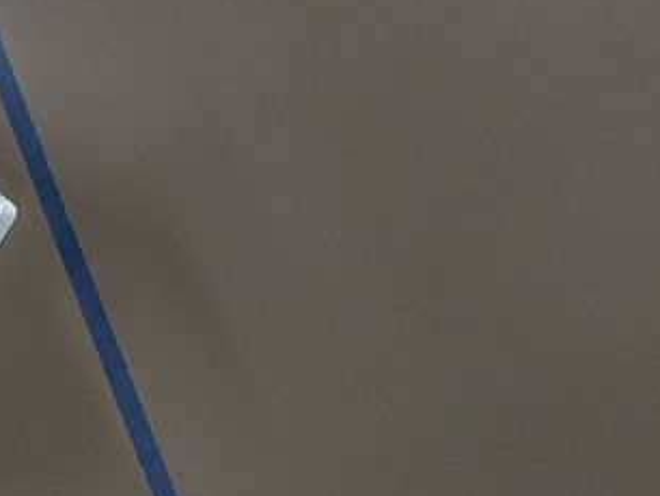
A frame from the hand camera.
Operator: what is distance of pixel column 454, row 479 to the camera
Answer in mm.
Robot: Around 386 millimetres.
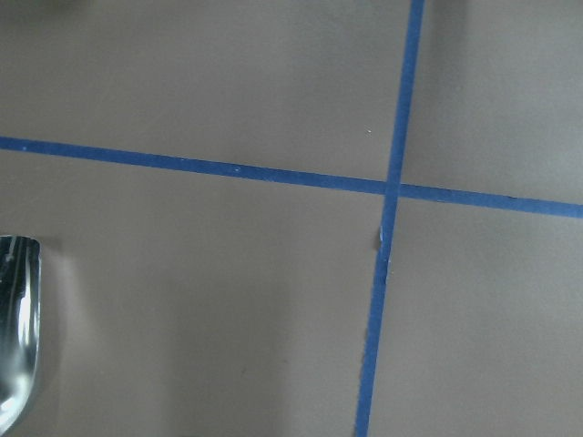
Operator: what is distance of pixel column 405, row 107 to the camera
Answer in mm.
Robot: Around 317 millimetres.
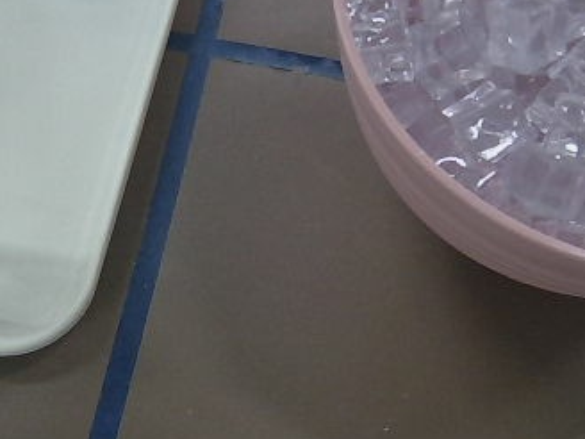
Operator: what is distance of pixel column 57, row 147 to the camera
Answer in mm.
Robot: Around 342 millimetres.
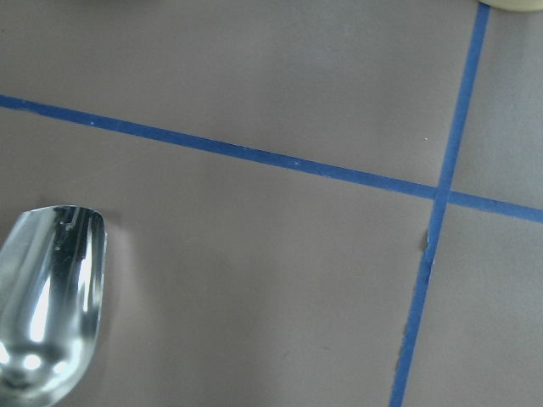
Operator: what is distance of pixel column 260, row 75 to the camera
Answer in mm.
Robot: Around 318 millimetres.
